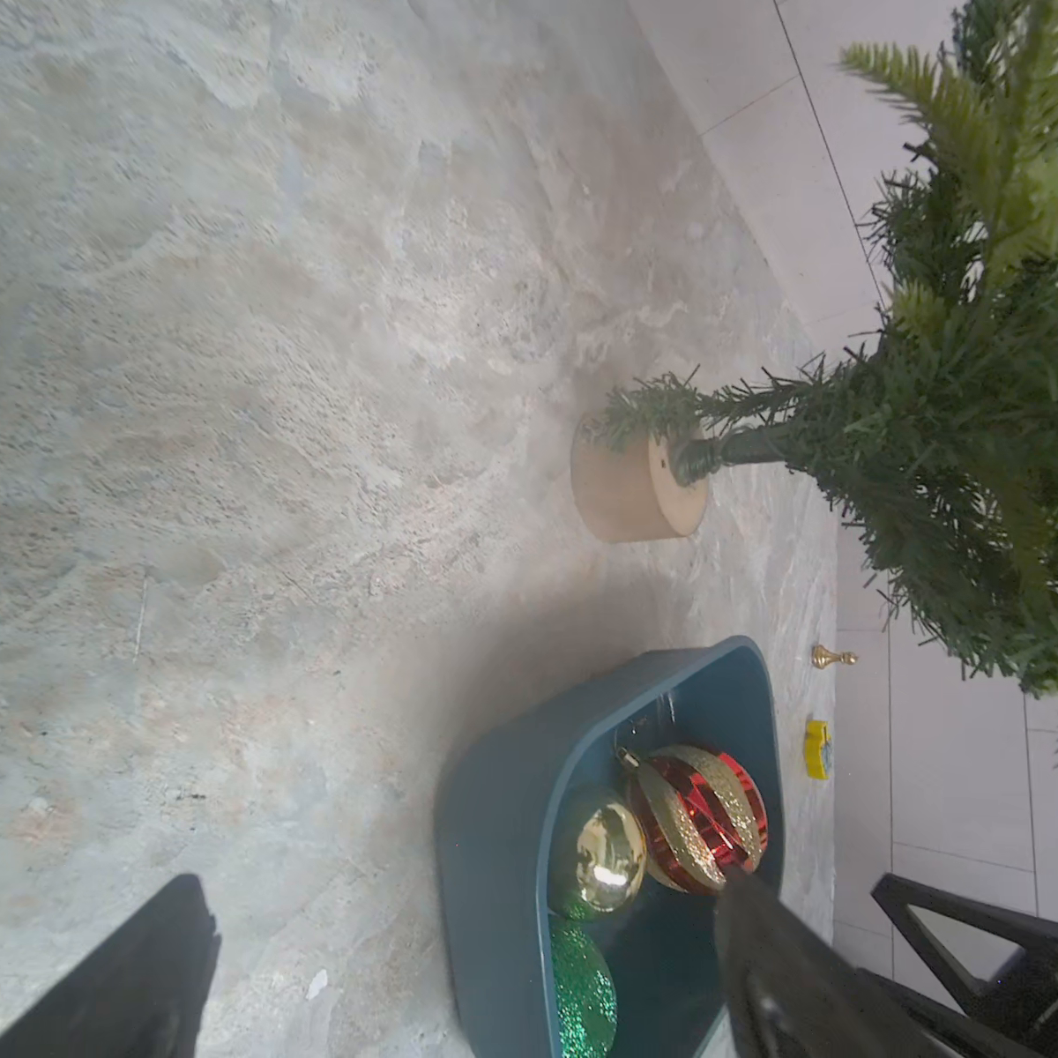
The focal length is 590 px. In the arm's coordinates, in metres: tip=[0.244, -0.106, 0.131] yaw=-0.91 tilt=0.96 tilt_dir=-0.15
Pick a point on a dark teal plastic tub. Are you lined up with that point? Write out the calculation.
Dark teal plastic tub: pixel (494, 957)
Where the gripper would land if it went straight down: (179, 773)
Error right in the image ≈ 0.105 m
Error up in the image ≈ -0.072 m
Image right, in the arm's axes = (cos(yaw), sin(yaw)) = (cos(-0.91), sin(-0.91)) = (0.614, -0.790)
Image up, in the arm's axes = (-sin(yaw), cos(yaw)) = (0.790, 0.614)
Move = error right × image right + error up × image up = 0.105 × (0.614, -0.790) + (-0.072) × (0.790, 0.614) = (0.008, -0.127) m
New position = tip + move = (0.244, -0.106) + (0.008, -0.127) = (0.252, -0.233) m
Length of the move = √(0.008² + (-0.127)²) = 0.127 m
Lined up (within 0.02 m)? 0.127 ≥ 0.02, so no
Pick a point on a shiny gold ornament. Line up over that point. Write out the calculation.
Shiny gold ornament: pixel (599, 853)
Where the gripper would land if it went straight down: (179, 773)
Error right in the image ≈ 0.165 m
Error up in the image ≈ -0.051 m
Image right, in the arm's axes = (cos(yaw), sin(yaw)) = (cos(-0.91), sin(-0.91)) = (0.614, -0.790)
Image up, in the arm's axes = (-sin(yaw), cos(yaw)) = (0.790, 0.614)
Move = error right × image right + error up × image up = 0.165 × (0.614, -0.790) + (-0.051) × (0.790, 0.614) = (0.061, -0.162) m
New position = tip + move = (0.244, -0.106) + (0.061, -0.162) = (0.305, -0.268) m
Length of the move = √(0.061² + (-0.162)²) = 0.173 m
Lined up before the move (within 0.02 m)? 0.173 ≥ 0.02, so no
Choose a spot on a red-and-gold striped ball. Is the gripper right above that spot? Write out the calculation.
Red-and-gold striped ball: pixel (694, 799)
Where the gripper would land if it went straight down: (179, 773)
Error right in the image ≈ 0.237 m
Error up in the image ≈ -0.039 m
Image right, in the arm's axes = (cos(yaw), sin(yaw)) = (cos(-0.91), sin(-0.91)) = (0.614, -0.790)
Image up, in the arm's axes = (-sin(yaw), cos(yaw)) = (0.790, 0.614)
Move = error right × image right + error up × image up = 0.237 × (0.614, -0.790) + (-0.039) × (0.790, 0.614) = (0.115, -0.211) m
New position = tip + move = (0.244, -0.106) + (0.115, -0.211) = (0.359, -0.317) m
Length of the move = √(0.115² + (-0.211)²) = 0.240 m
Lined up (within 0.02 m)? 0.240 ≥ 0.02, so no
